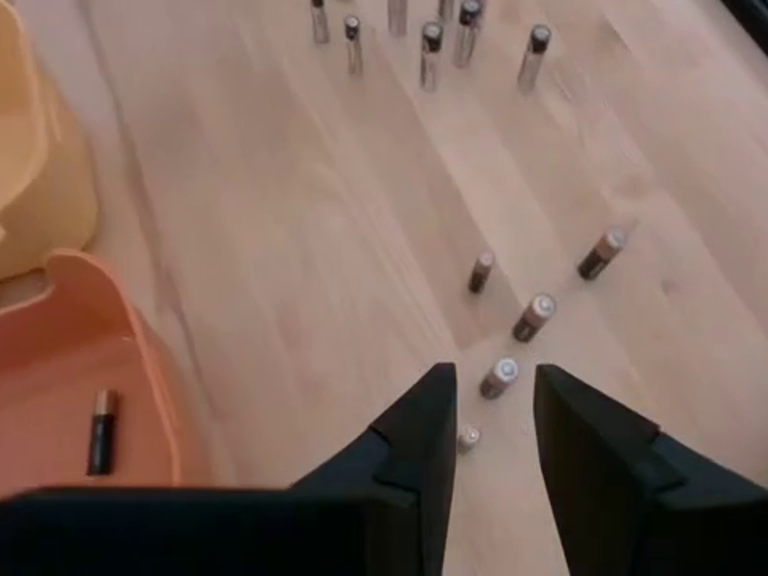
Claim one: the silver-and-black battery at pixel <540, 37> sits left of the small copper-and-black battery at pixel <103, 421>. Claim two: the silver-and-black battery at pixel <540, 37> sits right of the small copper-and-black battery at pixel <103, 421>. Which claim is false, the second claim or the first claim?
the first claim

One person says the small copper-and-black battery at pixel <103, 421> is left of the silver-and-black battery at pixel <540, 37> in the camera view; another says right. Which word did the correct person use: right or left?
left

